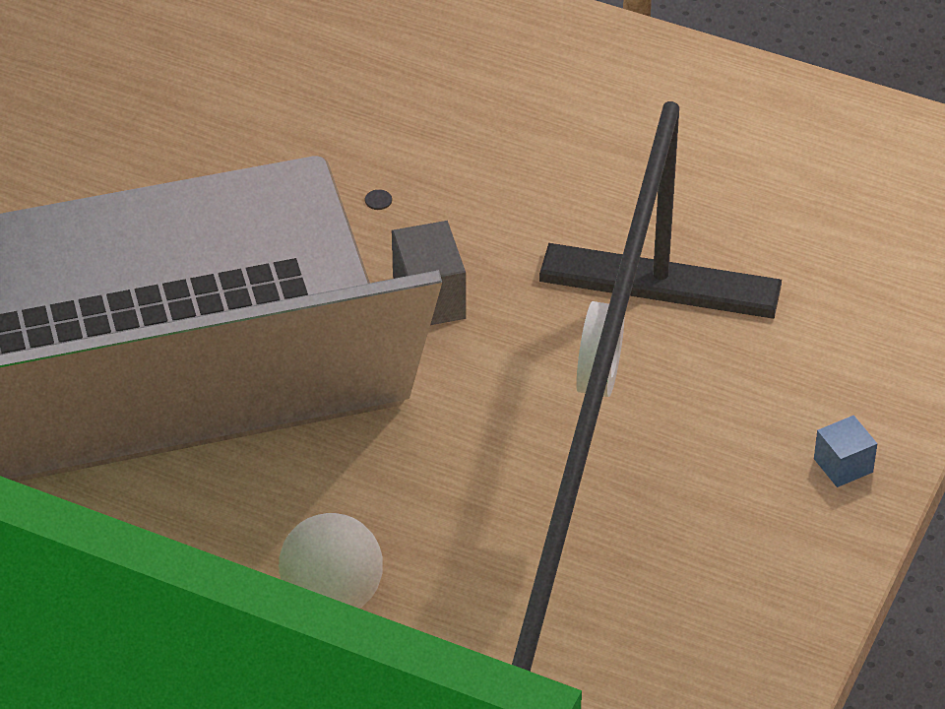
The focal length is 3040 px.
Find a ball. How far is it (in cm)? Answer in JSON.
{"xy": [333, 558], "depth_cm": 181.2}
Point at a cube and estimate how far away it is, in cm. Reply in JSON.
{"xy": [845, 451], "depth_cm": 191.1}
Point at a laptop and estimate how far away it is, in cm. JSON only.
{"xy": [203, 357], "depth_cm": 179.2}
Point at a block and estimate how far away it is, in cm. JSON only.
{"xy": [429, 256], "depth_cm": 200.4}
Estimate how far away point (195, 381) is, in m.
1.830
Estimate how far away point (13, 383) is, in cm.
175.3
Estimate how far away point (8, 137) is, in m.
2.152
